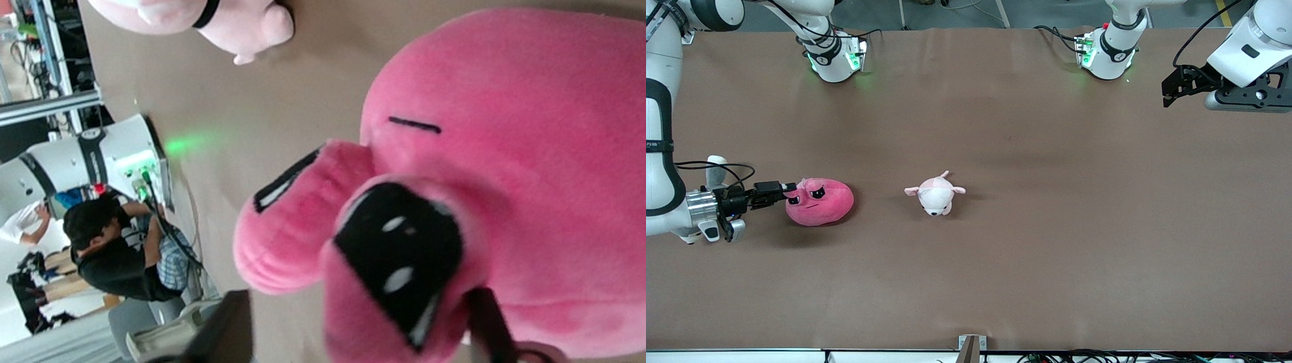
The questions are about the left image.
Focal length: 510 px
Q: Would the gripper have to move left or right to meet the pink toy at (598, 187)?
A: right
